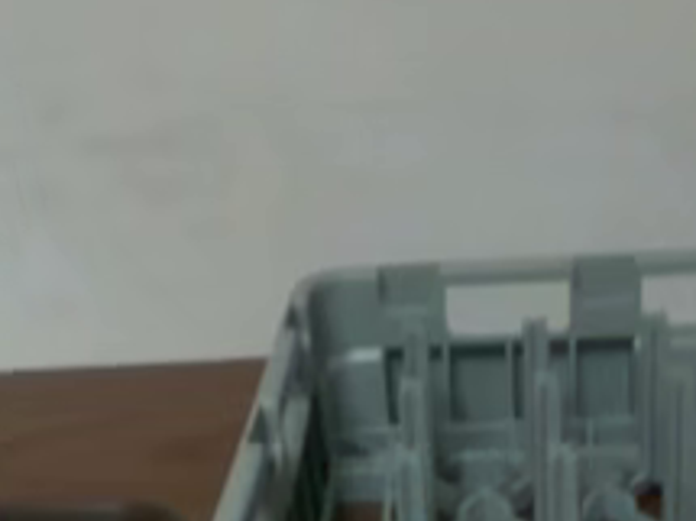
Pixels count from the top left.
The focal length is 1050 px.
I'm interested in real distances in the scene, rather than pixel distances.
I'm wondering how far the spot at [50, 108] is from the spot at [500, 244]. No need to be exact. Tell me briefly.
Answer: It comes to 28 centimeters.
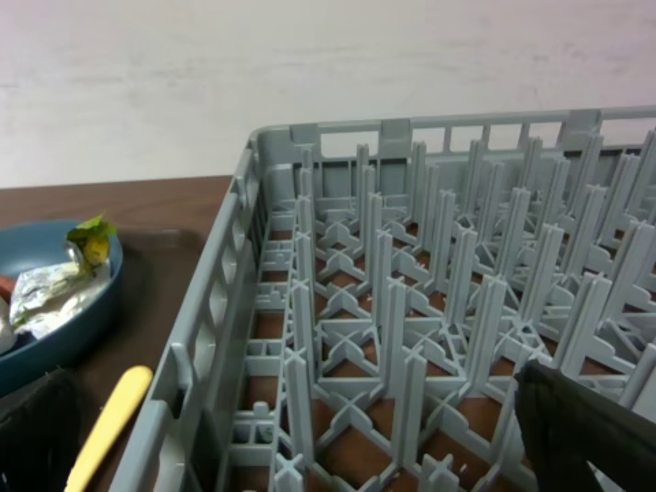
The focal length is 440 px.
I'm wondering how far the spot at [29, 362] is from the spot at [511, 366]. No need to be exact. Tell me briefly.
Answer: It comes to 32 centimeters.
